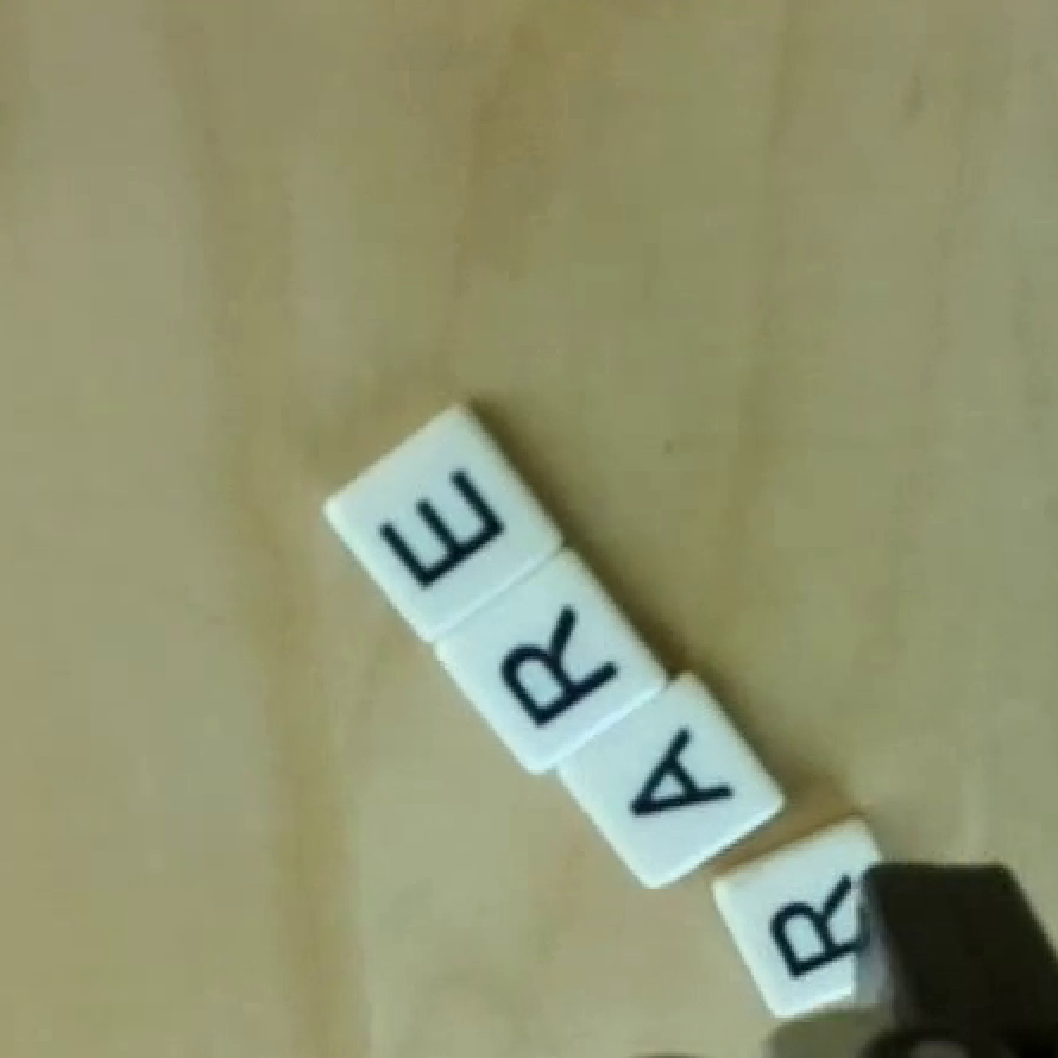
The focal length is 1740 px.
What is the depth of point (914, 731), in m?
0.190
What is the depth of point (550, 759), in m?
0.187
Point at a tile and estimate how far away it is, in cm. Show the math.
Location: (448, 533)
Edges: (374, 576), (515, 470)
Apparent size = √((515 − 374)² + (576 − 470)²) = 176 px
Actual size ≈ 1.8 cm
Depth = focal length × actual size / apparent size = 1740 × 1.8 / 176 = 17.8 cm
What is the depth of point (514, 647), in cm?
18.3
